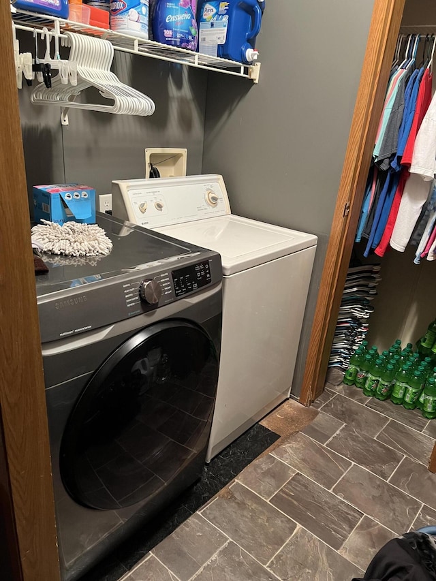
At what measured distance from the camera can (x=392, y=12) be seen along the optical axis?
1.48 meters

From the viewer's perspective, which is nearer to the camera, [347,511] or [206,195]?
[347,511]

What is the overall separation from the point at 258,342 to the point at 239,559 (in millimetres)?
733

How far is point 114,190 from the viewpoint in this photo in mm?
1685

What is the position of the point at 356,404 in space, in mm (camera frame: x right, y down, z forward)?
(714, 586, 2186)

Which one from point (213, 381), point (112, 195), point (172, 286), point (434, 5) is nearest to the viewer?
point (172, 286)

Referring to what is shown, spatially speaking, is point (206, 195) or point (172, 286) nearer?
point (172, 286)

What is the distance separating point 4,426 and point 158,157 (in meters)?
1.51

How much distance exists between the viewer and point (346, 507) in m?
1.57

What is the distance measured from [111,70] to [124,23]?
26 cm

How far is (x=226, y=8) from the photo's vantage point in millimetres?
1669

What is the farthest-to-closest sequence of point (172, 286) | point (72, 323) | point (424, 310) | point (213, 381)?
1. point (424, 310)
2. point (213, 381)
3. point (172, 286)
4. point (72, 323)

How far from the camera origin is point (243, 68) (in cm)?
184

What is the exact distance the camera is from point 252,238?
171cm

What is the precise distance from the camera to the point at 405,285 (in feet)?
8.13

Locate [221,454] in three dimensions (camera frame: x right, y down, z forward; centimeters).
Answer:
(2, 68, 175)

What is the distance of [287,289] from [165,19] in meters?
1.10

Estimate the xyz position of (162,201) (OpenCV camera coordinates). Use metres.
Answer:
(-0.23, -0.37, 1.76)

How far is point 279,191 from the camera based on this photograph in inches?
74.9

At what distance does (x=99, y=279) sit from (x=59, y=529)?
2.09ft

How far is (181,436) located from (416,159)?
1.43 meters

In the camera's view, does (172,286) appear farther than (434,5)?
No

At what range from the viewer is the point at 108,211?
1.81 m
